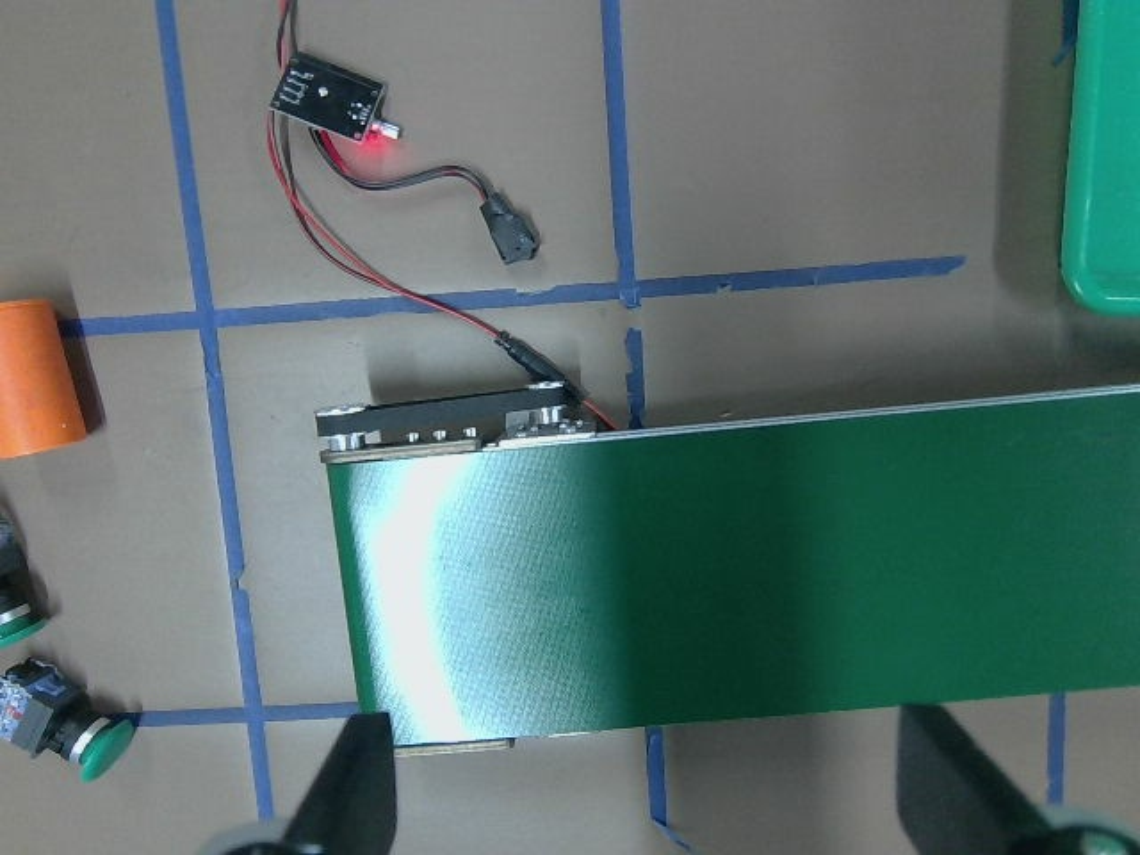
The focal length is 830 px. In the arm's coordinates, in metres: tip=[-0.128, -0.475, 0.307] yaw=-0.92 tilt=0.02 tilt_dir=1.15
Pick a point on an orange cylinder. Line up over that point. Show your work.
Orange cylinder: pixel (41, 417)
Spot straight below the gripper: (608, 499)
Error right in the picture ≈ -0.301 m
Error up in the picture ≈ 0.043 m
Picture right, in the arm's axes = (cos(yaw), sin(yaw)) = (cos(-0.92), sin(-0.92)) = (0.606, -0.796)
Picture up, in the arm's axes = (-sin(yaw), cos(yaw)) = (0.796, 0.606)
Move = error right × picture right + error up × picture up = -0.301 × (0.606, -0.796) + 0.043 × (0.796, 0.606) = (-0.148, 0.266) m
New position = tip + move = (-0.128, -0.475) + (-0.148, 0.266) = (-0.276, -0.209) m
Distance to move = √((-0.148)² + 0.266²) = 0.304 m
Lined up before the move (within 0.02 m)? 0.304 ≥ 0.02, so no
